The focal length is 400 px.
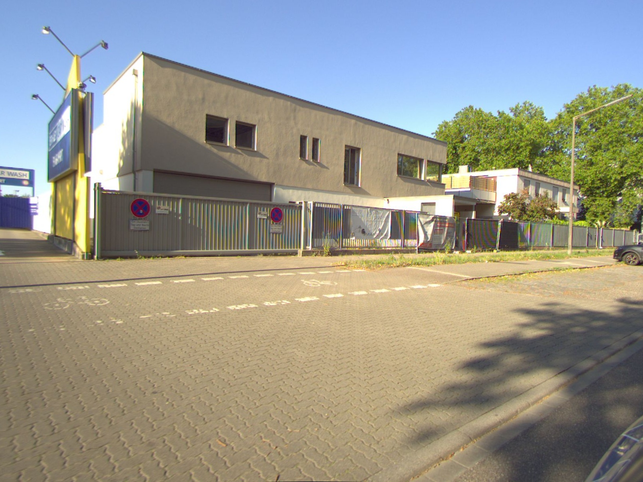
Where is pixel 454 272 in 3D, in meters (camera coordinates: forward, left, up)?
(11.98, -3.96, -0.91)

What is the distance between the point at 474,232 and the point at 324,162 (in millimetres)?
9713

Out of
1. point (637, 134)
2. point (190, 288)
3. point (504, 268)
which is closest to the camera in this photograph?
point (190, 288)

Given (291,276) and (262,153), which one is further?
(262,153)

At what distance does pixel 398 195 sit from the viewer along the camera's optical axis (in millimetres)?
26834

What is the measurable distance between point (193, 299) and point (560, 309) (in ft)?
22.6

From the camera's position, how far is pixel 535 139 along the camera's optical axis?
53.0 m

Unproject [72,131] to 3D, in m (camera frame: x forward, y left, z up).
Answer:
(11.73, 7.41, 3.13)

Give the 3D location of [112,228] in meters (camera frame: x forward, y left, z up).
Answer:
(11.66, 6.17, 0.36)

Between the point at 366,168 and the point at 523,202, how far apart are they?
1716 centimetres

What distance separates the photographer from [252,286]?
8312mm

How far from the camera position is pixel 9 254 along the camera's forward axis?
443 inches

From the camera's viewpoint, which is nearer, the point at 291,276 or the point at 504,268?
the point at 291,276

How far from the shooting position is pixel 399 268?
41.2 ft

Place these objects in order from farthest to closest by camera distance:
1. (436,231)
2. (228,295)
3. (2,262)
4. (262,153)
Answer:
1. (436,231)
2. (262,153)
3. (2,262)
4. (228,295)

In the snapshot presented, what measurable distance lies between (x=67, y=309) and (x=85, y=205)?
6436mm

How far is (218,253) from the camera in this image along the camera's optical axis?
1390 centimetres

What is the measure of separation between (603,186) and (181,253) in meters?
56.7

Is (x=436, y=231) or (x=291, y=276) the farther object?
(x=436, y=231)

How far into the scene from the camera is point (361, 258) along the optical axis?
13946 mm

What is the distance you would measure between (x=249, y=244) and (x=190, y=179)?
5374 mm

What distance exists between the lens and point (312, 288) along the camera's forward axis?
27.5 feet

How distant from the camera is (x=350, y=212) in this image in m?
17.2
